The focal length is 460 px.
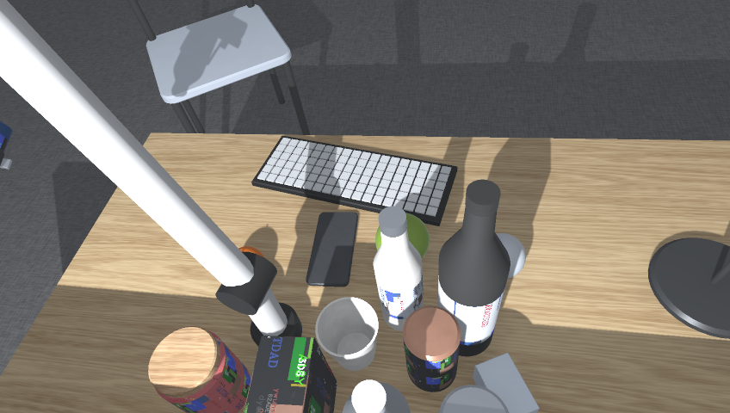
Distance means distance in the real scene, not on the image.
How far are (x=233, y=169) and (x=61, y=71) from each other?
1.804ft

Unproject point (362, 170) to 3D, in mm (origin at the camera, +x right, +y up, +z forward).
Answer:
(-4, 65, 831)

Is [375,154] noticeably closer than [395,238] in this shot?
No

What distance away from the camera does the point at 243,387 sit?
0.594 meters

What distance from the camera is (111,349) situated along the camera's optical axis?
0.685 meters

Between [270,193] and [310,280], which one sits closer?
[310,280]

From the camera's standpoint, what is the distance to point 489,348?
62.0cm

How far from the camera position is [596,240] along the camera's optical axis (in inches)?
27.75

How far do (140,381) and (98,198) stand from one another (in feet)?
4.713

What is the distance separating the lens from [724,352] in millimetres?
583

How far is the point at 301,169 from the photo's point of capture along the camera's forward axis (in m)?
0.853

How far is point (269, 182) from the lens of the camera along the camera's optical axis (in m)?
0.842

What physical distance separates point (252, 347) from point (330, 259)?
17.4 centimetres

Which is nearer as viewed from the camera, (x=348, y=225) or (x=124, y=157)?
(x=124, y=157)

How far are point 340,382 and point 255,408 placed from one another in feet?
0.589

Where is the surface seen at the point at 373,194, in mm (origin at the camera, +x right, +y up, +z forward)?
(14, 20, 792)

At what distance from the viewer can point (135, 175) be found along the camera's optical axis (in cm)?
40.4

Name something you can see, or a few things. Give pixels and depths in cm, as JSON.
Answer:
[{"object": "bottle", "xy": [474, 269], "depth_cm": 46.1}, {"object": "can", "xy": [431, 348], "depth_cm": 50.7}, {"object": "jar", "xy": [199, 372], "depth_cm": 51.7}]
